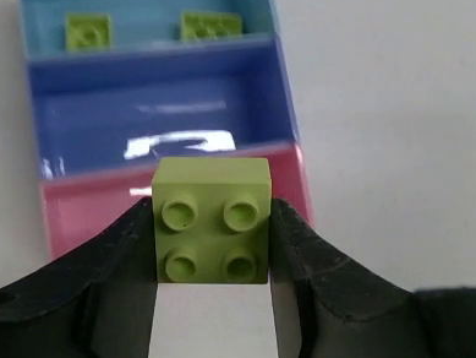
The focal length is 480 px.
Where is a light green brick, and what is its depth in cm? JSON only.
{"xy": [212, 201], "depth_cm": 12.9}
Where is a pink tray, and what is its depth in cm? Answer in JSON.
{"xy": [82, 205], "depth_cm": 34.9}
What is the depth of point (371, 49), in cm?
42.9
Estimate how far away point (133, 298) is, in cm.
10.6
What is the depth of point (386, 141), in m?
0.420
